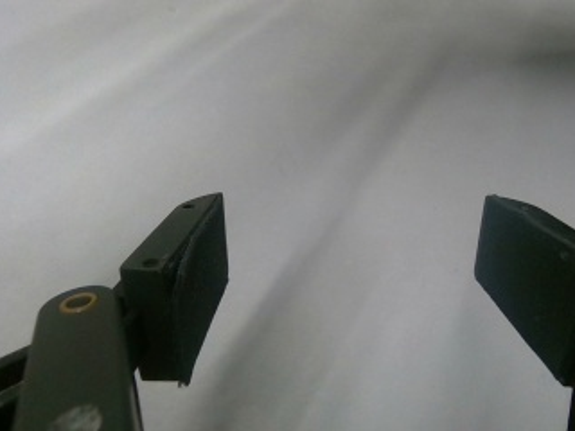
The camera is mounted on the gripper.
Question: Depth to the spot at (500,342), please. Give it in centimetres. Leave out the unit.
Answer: 13.8

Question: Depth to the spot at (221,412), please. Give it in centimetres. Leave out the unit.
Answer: 12.0

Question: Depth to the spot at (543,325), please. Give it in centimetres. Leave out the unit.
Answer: 7.6

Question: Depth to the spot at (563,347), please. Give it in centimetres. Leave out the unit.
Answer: 7.0

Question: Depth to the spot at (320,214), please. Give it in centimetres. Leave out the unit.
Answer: 16.2

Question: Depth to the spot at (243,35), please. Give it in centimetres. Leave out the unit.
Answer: 22.2

